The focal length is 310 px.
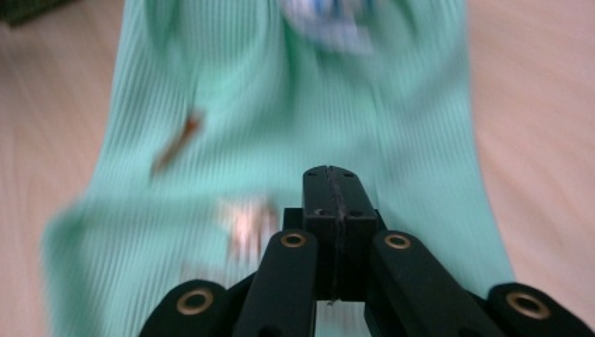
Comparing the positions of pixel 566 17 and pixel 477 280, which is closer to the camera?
pixel 477 280

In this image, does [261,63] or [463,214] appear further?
[261,63]

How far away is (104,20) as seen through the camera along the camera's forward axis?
224mm

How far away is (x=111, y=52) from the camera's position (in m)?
0.206

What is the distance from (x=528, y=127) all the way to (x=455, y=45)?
61 millimetres

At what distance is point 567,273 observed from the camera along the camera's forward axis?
11.6cm

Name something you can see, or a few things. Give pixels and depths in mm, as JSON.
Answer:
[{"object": "green bag", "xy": [281, 118], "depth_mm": 162}]

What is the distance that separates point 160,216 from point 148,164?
32 mm

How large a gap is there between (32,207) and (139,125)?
6.7 cm

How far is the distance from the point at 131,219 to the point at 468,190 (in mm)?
158

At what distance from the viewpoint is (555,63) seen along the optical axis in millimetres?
161

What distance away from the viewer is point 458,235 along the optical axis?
0.416ft

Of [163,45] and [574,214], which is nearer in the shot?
[574,214]

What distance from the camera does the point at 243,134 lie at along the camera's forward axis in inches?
6.29

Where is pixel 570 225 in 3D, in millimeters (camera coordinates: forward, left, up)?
(124, -112, -23)

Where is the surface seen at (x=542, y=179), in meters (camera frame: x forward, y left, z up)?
(0.134, -0.109, -0.005)

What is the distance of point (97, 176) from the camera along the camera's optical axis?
6.35 inches

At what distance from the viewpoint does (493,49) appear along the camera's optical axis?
0.170m
